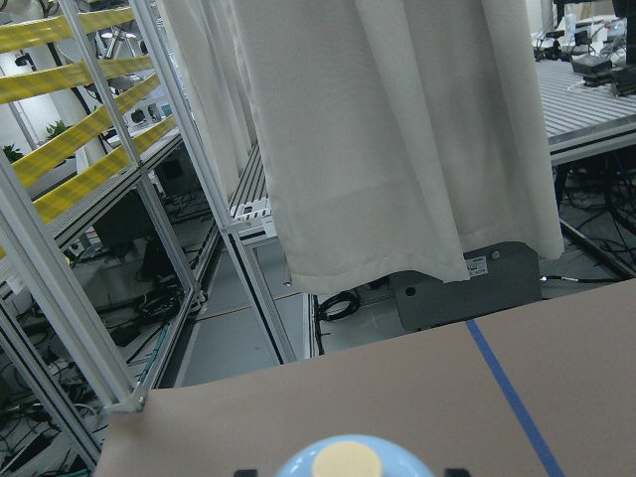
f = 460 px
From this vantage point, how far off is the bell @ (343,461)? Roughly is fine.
18 cm
